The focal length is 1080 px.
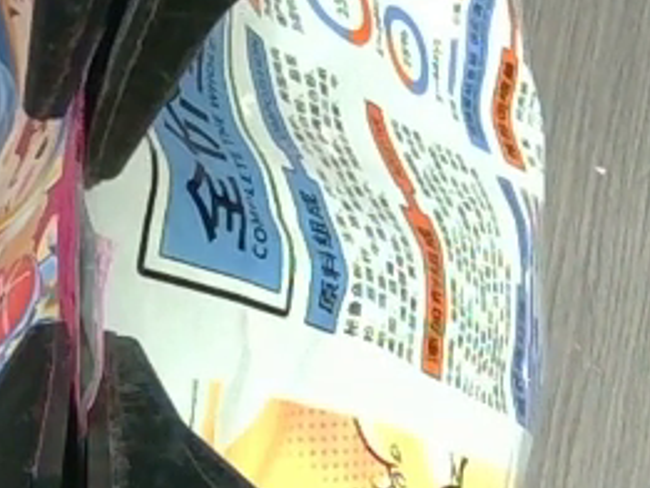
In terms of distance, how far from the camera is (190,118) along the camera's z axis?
0.190 meters

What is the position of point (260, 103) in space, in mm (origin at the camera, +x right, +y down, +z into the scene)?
(-14, -28, 217)

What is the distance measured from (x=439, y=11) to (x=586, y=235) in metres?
0.168

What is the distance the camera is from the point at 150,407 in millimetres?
110

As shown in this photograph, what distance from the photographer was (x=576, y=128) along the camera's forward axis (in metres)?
0.451

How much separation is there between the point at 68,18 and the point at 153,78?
0.013 metres

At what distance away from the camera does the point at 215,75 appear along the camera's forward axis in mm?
204

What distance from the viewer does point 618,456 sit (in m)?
0.415

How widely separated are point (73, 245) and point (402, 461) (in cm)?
10.3

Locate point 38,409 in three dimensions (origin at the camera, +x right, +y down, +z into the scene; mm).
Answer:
(-29, 17, 106)

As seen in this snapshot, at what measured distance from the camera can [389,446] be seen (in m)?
0.218

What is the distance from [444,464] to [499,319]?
53 millimetres

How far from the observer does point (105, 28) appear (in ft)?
0.425

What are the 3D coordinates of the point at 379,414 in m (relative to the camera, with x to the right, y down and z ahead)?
(0.009, 0.033, 0.217)

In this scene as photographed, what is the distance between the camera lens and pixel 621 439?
0.416 metres

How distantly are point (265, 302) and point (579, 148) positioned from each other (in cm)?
28.6

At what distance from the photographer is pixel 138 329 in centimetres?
16.4

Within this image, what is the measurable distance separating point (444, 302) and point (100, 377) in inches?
5.44
